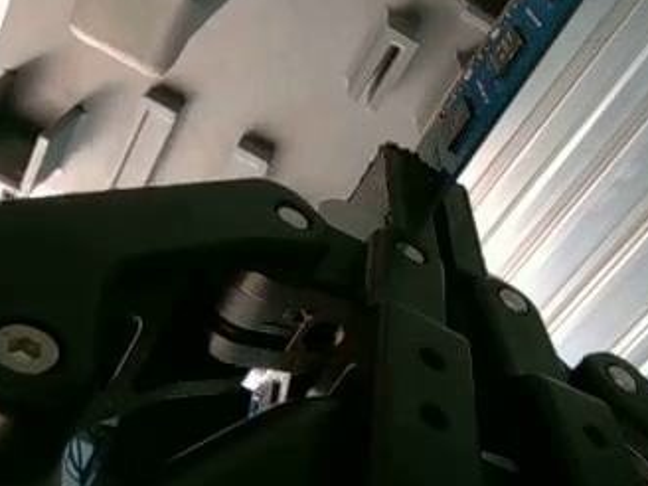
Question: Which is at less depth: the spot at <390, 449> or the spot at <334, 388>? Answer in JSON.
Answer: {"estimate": "spot at <390, 449>"}

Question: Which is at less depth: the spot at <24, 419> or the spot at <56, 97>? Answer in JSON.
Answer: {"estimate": "spot at <24, 419>"}

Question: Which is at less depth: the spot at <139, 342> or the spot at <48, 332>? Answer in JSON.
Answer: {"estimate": "spot at <48, 332>"}

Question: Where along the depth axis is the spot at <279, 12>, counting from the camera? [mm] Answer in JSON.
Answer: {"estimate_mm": 345}

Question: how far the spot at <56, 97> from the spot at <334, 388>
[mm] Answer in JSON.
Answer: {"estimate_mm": 310}

